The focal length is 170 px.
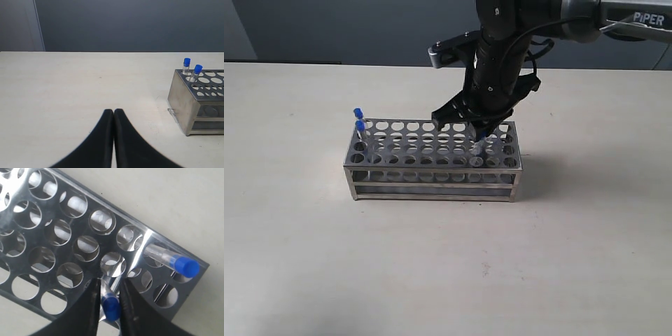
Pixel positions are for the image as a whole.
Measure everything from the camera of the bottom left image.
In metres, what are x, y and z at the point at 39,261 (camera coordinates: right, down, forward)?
(-0.061, 0.014, 0.147)

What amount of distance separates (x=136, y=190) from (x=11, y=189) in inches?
5.59

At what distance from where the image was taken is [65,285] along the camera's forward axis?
0.475 feet

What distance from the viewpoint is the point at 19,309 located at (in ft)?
0.755

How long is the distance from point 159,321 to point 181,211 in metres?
0.187

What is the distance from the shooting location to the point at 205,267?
0.145 metres

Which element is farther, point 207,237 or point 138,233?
point 207,237

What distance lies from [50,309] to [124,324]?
0.547ft

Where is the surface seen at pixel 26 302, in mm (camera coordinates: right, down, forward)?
(-69, 47, 142)

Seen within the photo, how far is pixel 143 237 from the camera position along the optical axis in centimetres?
13.9

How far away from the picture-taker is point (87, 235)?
0.138m

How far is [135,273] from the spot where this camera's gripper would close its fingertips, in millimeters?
40

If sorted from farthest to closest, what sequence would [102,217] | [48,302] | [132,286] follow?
[48,302] > [102,217] > [132,286]

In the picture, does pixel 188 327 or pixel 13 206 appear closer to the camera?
pixel 13 206

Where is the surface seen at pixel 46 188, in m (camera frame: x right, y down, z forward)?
(-0.050, -0.043, 0.133)

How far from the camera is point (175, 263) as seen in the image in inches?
4.39

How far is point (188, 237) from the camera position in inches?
9.10

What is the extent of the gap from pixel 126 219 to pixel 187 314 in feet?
0.619

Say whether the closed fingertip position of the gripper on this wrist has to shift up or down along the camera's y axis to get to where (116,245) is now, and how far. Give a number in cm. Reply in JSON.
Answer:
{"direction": "up", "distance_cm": 3.2}

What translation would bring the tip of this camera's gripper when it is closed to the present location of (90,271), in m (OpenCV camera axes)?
(-0.017, -0.010, 0.023)

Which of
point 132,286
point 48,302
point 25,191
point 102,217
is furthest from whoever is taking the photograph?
point 48,302

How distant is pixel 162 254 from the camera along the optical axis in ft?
0.418

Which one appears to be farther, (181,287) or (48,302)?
(48,302)

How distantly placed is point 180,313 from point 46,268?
0.198 meters

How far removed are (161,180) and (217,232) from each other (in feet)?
0.335

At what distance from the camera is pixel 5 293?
14.0cm

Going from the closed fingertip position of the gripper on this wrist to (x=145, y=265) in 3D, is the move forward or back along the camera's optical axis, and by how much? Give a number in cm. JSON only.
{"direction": "forward", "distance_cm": 2.3}
